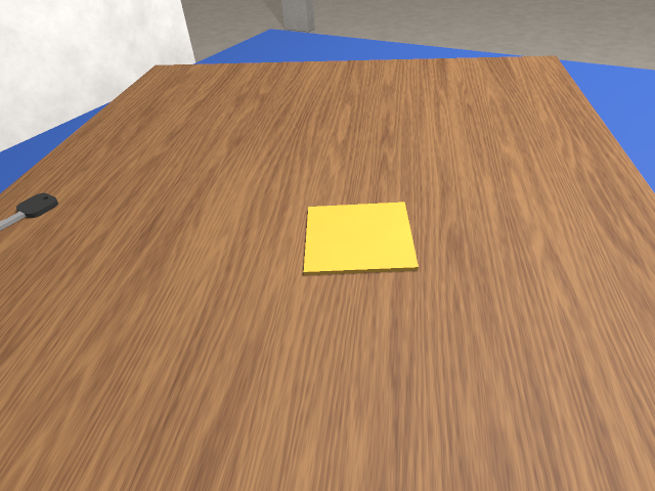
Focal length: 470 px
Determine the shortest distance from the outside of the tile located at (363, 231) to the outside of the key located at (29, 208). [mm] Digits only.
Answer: 177
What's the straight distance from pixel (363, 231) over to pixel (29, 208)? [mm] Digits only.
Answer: 228
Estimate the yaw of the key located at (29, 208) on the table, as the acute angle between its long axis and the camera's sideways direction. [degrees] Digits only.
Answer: 57
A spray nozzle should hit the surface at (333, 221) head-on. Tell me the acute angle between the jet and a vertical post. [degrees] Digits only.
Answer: 0
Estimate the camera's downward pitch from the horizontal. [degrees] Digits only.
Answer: 39
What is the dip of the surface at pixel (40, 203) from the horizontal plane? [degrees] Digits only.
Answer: 3
